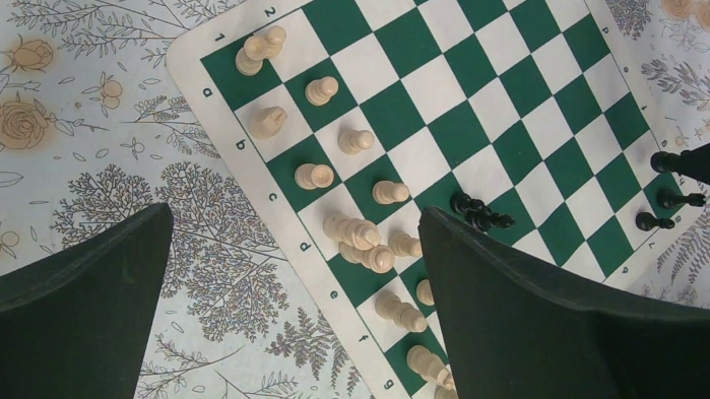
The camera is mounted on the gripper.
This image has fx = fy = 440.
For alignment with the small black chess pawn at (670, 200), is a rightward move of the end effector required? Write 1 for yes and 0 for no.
1

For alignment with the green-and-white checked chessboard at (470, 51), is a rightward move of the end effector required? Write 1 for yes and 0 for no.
1

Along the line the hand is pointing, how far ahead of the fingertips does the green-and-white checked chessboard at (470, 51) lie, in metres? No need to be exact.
0.18 m

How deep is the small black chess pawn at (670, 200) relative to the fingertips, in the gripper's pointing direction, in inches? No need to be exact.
5 in

